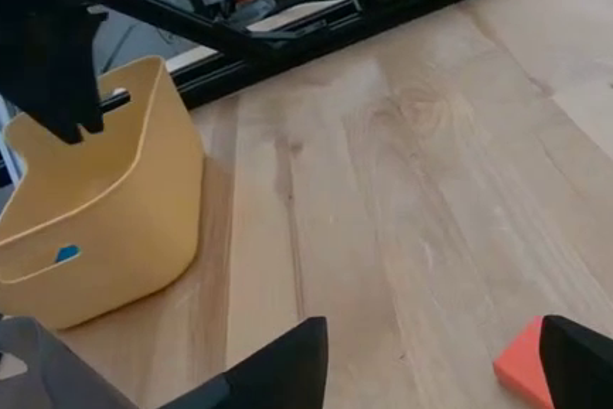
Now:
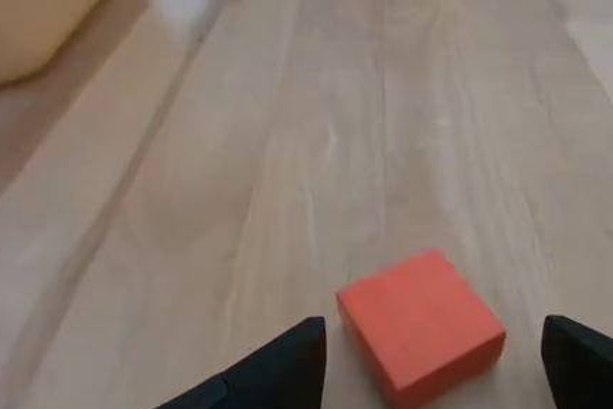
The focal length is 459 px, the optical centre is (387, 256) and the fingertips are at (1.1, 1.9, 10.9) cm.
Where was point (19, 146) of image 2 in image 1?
[214, 320]
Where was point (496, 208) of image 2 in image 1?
[562, 269]
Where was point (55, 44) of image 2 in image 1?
[196, 235]
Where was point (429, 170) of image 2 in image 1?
[505, 253]
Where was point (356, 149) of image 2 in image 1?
[447, 253]
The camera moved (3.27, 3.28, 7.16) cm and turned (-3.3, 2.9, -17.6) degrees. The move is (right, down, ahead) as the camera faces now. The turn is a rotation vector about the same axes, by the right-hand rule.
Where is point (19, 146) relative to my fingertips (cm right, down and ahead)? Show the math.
Same point in image 1: (214, 320)
Lens distortion: small
Corrected for the turn = (214, 320) rotated by (3.3, -2.9, 17.6) degrees = (180, 235)
Parallax in x = 180 - 19 = 161 px
Pixels from centre = 180 - 387 = -207 px
Depth = (focal length · move right - pixels from centre · move ahead) / parallax = (459 · 3.27 - (-207) · 7.16) / 161 = (1500.93 - (-1482.12)) / 161 = 2983.05 / 161 = 18.5 cm
Right of the camera ≈ -15.1 cm
Down from the camera ≈ -4.5 cm
Offset = (right, down, depth) - fingertips = (-15.1, -4.5, 18.5) - (1.1, 1.9, 10.9) = (-16.2, -6.4, 7.6) cm
Between the fingers? no
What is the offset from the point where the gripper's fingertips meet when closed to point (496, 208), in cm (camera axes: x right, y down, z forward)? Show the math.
Same point in image 1: (562, 269)
Lens distortion: small
Corrected for the turn = (562, 269) rotated by (3.3, -2.9, 17.6) degrees = (528, 291)
Parallax in y = 291 - 208 = 83 px
Pixels from centre = 291 - 256 = 35 px
Depth = (focal length · move down - pixels from centre · move ahead) / parallax = (459 · 3.28 - 35 · 7.16) / 83 = (1505.52 - 250.6) / 83 = 1254.92 / 83 = 15.1 cm
Right of the camera = (x - centre x) · depth / focal length = (496 - 387) · 15.1 / 459 = 3.6 cm
Down from the camera = (y - centre y) · depth / focal length = (208 - 256) · 15.1 / 459 = -1.6 cm
Offset = (right, down, depth) - fingertips = (3.6, -1.6, 15.1) - (1.1, 1.9, 10.9) = (2.5, -3.5, 4.2) cm
Between the fingers? no
